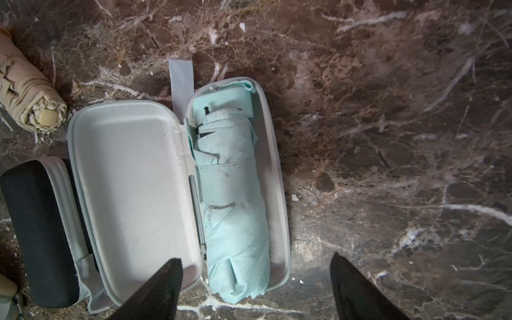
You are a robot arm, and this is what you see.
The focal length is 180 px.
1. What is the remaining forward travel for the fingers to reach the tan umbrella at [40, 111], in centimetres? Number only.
15.0
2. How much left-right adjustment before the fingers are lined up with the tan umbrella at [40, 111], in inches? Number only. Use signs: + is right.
-10.0
